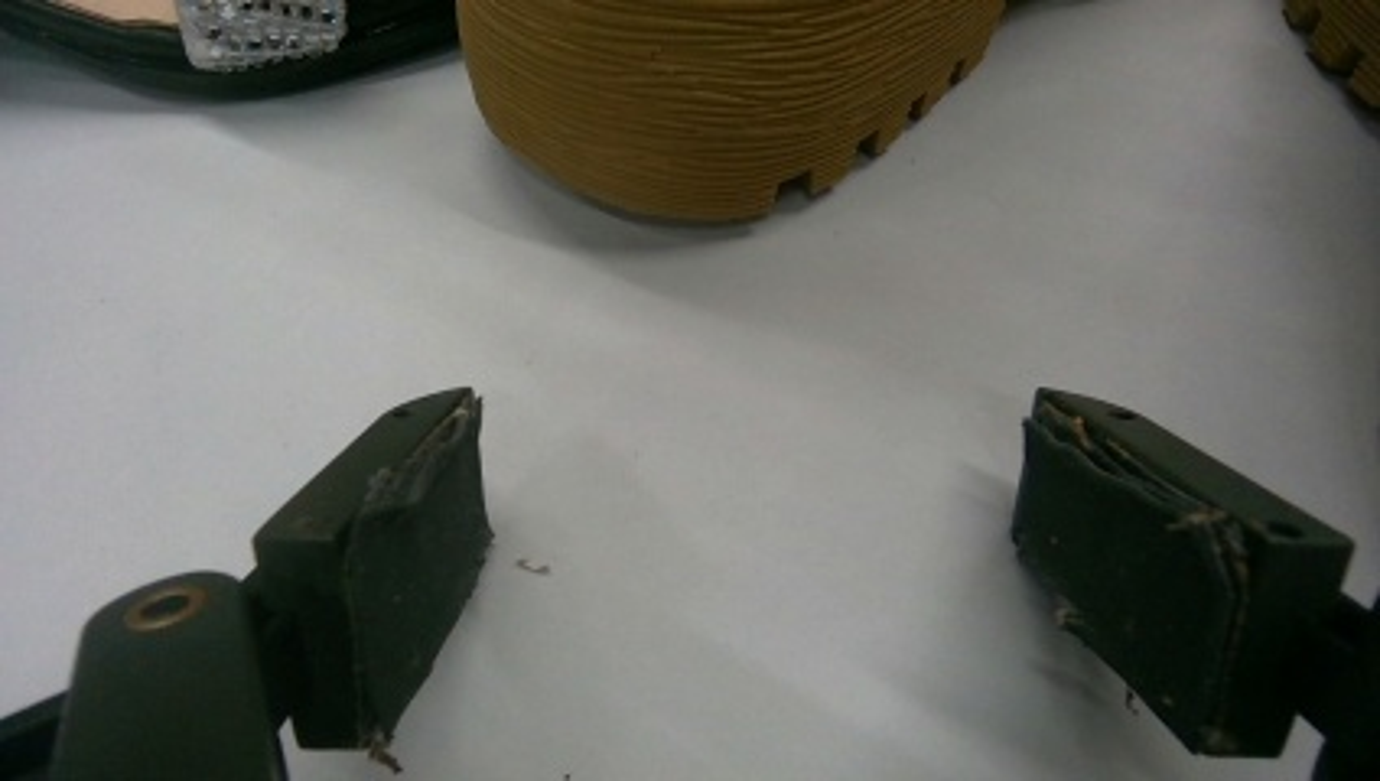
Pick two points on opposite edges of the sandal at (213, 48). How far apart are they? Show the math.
True span ≈ 8.8 cm
Endpoints: (53, 48), (444, 48)
Apparent span = 444 - 53 = 391 px
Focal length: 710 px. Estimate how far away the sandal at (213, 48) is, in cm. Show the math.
Depth = focal length × true span / apparent span = 710 × 8.8 / 391 = 16.0 cm
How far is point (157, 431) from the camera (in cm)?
11.5
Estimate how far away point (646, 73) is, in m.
0.11
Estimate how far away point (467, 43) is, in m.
0.13
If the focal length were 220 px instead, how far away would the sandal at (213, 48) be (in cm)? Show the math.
Depth = focal length × true span / apparent span = 220 × 8.8 / 391 = 5.0 cm
